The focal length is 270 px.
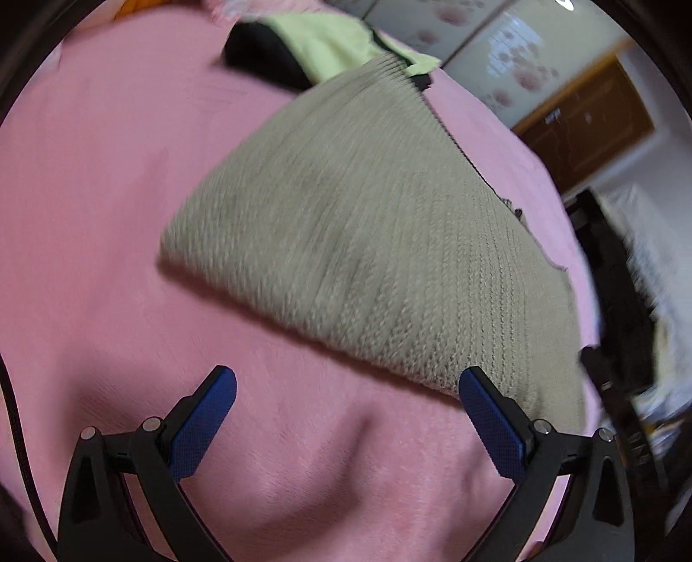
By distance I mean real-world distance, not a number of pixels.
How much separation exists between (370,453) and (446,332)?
0.288 ft

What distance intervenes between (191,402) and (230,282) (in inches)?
2.44

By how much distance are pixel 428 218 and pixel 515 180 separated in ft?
1.730

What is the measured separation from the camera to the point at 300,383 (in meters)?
0.133

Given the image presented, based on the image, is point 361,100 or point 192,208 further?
point 361,100

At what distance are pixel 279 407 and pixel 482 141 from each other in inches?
27.57

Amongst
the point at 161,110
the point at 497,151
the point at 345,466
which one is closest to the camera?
the point at 345,466

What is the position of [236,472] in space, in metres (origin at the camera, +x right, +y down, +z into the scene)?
(-0.053, 0.088, 0.101)

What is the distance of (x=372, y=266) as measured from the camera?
0.149 m

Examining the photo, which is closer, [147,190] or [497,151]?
[147,190]

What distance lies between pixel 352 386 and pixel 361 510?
80 millimetres

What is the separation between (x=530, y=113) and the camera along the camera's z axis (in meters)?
1.279

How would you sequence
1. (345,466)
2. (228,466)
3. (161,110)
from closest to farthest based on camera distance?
(228,466) → (345,466) → (161,110)

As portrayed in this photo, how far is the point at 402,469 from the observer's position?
138mm

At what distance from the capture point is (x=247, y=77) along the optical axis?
0.218m

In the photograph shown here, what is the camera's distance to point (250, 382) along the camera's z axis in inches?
4.75

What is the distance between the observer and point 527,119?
1329mm

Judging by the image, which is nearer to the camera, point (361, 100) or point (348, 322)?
point (348, 322)

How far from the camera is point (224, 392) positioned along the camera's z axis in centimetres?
9.4

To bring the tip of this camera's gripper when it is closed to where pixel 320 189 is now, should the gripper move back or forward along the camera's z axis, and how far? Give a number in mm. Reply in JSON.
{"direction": "forward", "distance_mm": 23}

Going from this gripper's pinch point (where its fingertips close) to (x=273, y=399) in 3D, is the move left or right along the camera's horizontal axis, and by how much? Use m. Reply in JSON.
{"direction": "left", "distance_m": 0.036}

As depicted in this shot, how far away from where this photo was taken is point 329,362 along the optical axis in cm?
14.5

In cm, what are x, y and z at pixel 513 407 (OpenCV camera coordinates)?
(5.7, 3.9, 7.1)

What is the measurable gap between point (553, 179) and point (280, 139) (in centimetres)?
317.8

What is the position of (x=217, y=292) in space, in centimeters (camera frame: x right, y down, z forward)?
(-6.7, 0.0, 12.9)

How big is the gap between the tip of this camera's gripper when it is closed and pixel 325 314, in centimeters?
2.6

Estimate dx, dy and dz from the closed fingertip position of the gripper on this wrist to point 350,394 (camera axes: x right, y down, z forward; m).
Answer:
(0.003, 0.023, 0.014)
